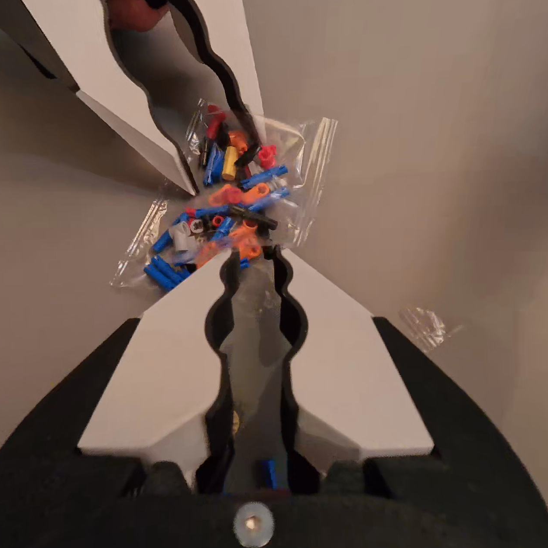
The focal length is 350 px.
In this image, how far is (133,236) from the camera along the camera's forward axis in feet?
0.586

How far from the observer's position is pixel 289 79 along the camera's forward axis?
0.657ft

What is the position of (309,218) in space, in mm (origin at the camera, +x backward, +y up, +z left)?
(-176, 28, -17)

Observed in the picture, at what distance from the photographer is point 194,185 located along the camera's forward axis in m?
0.175

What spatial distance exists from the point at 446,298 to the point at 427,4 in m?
0.172

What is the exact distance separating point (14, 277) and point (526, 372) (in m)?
0.247

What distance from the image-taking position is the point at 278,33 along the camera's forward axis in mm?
210

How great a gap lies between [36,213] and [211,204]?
9.8cm

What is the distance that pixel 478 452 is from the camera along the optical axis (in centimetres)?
6.4

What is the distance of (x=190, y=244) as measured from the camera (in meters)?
0.167

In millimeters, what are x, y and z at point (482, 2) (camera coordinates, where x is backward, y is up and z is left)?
(-206, 152, -116)

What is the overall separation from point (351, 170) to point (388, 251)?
47mm

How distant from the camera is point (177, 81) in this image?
205 millimetres

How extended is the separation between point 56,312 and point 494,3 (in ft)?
0.952

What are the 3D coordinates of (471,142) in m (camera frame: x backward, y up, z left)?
(-0.183, 0.066, -0.098)

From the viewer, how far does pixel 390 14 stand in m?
0.208

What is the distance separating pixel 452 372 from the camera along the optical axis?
0.153 metres
